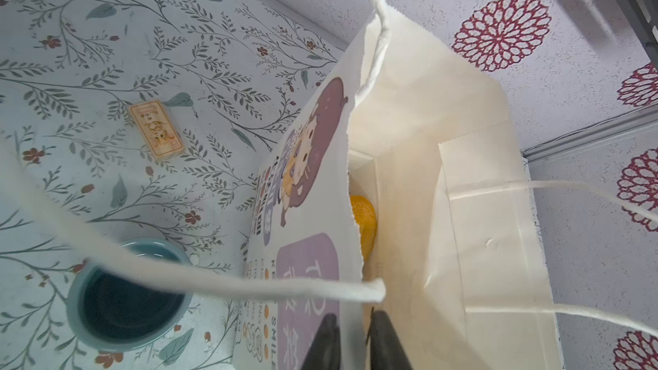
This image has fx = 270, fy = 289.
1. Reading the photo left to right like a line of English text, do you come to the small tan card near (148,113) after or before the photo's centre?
before
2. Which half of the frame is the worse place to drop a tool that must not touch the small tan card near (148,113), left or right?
left
